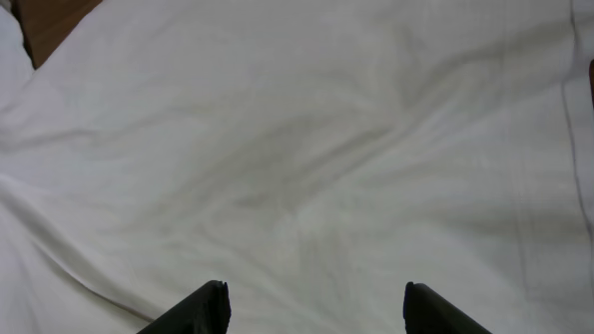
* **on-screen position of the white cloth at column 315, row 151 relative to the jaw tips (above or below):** above
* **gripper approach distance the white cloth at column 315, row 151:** 10.9 centimetres
